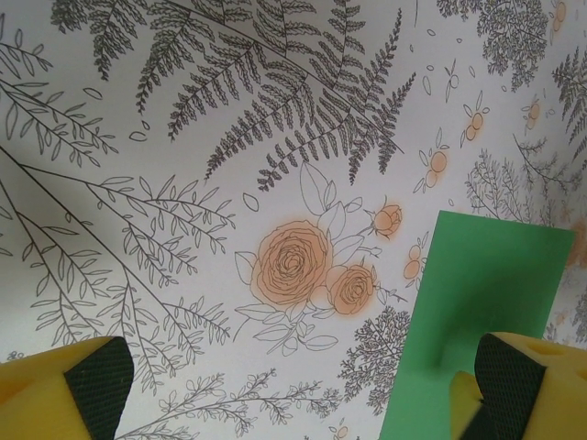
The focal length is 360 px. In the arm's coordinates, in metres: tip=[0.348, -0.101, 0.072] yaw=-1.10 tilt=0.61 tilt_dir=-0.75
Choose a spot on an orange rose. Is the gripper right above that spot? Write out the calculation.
Orange rose: pixel (294, 257)
Going straight down, the gripper lands at: (222, 277)
Offset right in the image: about 0.034 m
Offset up in the image: about 0.002 m
Image right, in the arm's axes = (cos(yaw), sin(yaw)) = (cos(-1.10), sin(-1.10)) = (0.454, -0.891)
Image up, in the arm's axes = (-sin(yaw), cos(yaw)) = (0.891, 0.454)
Move = offset right * image right + offset up * image up = 0.034 * (0.454, -0.891) + 0.002 * (0.891, 0.454) = (0.017, -0.029) m
Target = tip + move = (0.348, -0.101) + (0.017, -0.029) = (0.365, -0.130) m
Length of the move = sqrt(0.017^2 + (-0.029)^2) = 0.034 m
Lined up (within 0.02 m)? 0.034 >= 0.02, so no
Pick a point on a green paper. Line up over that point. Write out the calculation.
Green paper: pixel (493, 270)
Going straight down, the gripper lands at: (222, 277)
Offset right in the image: about 0.195 m
Offset up in the image: about -0.042 m
Image right, in the arm's axes = (cos(yaw), sin(yaw)) = (cos(-1.10), sin(-1.10)) = (0.454, -0.891)
Image up, in the arm's axes = (-sin(yaw), cos(yaw)) = (0.891, 0.454)
Move = offset right * image right + offset up * image up = 0.195 * (0.454, -0.891) + (-0.042) * (0.891, 0.454) = (0.051, -0.193) m
Target = tip + move = (0.348, -0.101) + (0.051, -0.193) = (0.399, -0.294) m
Length of the move = sqrt(0.051^2 + (-0.193)^2) = 0.200 m
Lined up to begin with (within 0.02 m)? 0.200 >= 0.02, so no
